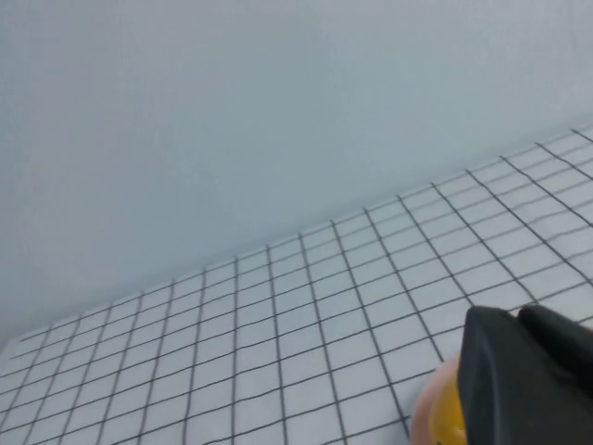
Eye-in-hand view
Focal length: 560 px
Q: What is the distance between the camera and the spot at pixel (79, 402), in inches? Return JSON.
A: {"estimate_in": 25.3}
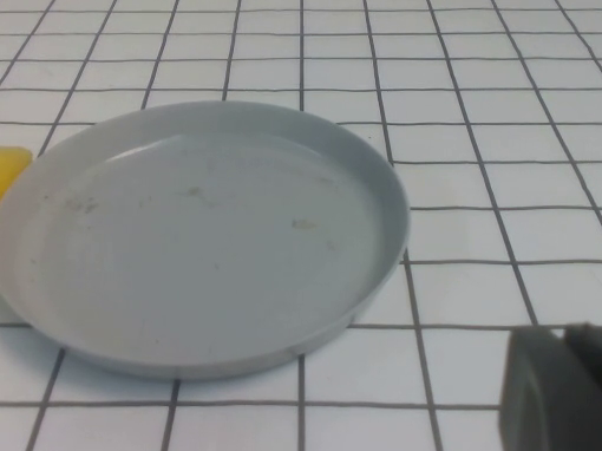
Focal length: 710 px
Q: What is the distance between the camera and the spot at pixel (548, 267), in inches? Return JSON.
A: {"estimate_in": 13.7}
